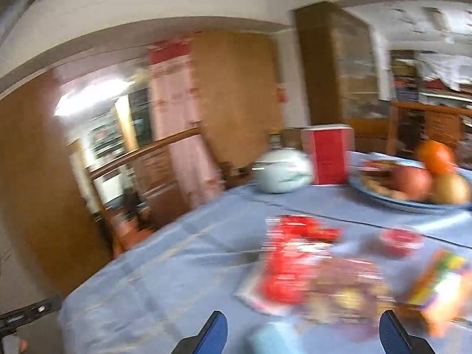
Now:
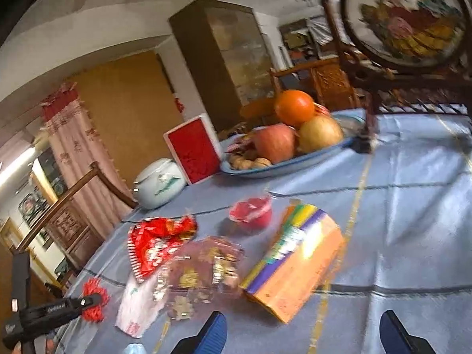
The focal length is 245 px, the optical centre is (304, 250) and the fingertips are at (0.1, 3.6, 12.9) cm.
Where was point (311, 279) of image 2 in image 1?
[452, 312]
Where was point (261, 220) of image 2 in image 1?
[407, 251]
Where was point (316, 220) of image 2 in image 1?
[468, 271]
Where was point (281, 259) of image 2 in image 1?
[440, 291]
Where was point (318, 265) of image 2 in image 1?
[458, 303]
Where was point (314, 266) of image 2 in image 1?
[456, 303]
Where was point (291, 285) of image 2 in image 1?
[444, 311]
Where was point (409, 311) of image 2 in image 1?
out of view
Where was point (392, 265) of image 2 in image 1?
out of view
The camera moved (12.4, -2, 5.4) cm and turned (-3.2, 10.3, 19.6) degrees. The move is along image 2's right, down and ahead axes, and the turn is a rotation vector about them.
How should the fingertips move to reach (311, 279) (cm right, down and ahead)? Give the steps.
Same point in image 1: (452, 312)
Lens distortion: too large to triangulate
Depth by eye ≈ 19.7 cm
Right of the camera = (x − centre x) × depth / focal length = (311 − 304) × 19.7 / 245 = 0.6 cm
Down from the camera = (y − centre y) × depth / focal length = (279 − 250) × 19.7 / 245 = 2.3 cm
From the fingertips = (right, down, depth) − fingertips = (0.6, 2.3, 19.7) − (0.1, 3.6, 12.9) = (0.5, -1.3, 6.8) cm
If I closed now, would that point be between the fingertips? no
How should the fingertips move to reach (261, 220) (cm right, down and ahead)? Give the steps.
Same point in image 1: (407, 251)
Lens distortion: too large to triangulate
Depth by eye ≈ 27.8 cm
Right of the camera ≈ -5.0 cm
Down from the camera ≈ -3.5 cm
From the fingertips = (right, down, depth) − fingertips = (-5.0, -3.5, 27.8) − (0.1, 3.6, 12.9) = (-5.1, -7.1, 14.9) cm
If I closed now, would that point be between the fingertips? no
